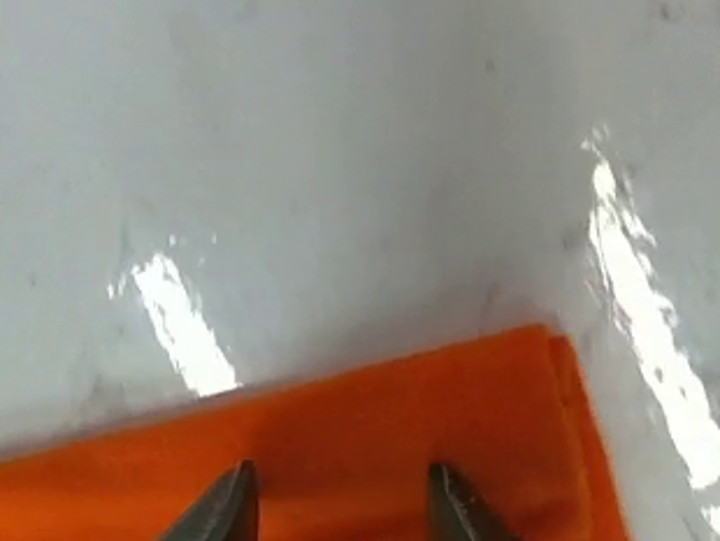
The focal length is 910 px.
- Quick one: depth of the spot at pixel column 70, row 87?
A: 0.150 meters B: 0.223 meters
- A: 0.150 meters
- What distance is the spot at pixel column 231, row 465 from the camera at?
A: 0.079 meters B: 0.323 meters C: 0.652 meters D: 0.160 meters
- D: 0.160 meters
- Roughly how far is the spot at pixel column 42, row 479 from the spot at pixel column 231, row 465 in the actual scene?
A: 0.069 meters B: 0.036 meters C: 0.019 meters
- B: 0.036 meters
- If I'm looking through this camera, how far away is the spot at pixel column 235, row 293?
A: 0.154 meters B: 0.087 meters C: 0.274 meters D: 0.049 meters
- A: 0.154 meters
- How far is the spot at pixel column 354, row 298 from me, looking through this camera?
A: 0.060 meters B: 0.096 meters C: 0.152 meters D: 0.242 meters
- C: 0.152 meters
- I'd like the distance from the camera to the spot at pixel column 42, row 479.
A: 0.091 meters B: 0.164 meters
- B: 0.164 meters
